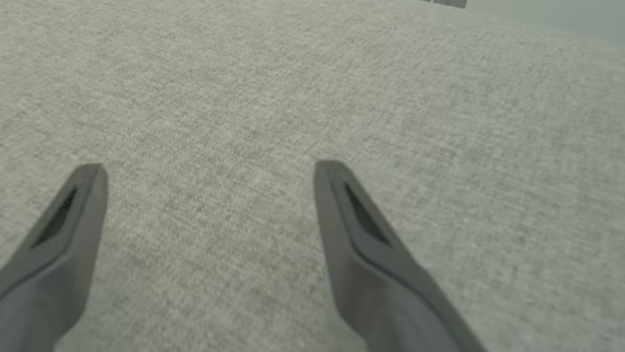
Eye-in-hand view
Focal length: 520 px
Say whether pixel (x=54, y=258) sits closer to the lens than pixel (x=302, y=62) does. Yes
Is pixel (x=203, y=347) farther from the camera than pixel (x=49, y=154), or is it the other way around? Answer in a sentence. Of pixel (x=203, y=347) and pixel (x=49, y=154), the one with the larger depth is pixel (x=49, y=154).
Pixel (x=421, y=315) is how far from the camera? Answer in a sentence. The picture puts pixel (x=421, y=315) at a depth of 3.1 in.
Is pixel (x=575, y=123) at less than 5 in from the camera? No
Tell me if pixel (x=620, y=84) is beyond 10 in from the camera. No
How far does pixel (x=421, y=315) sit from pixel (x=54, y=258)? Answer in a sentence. Measured in 3D, the distance from pixel (x=54, y=258) to pixel (x=421, y=315) is 2.1 in.
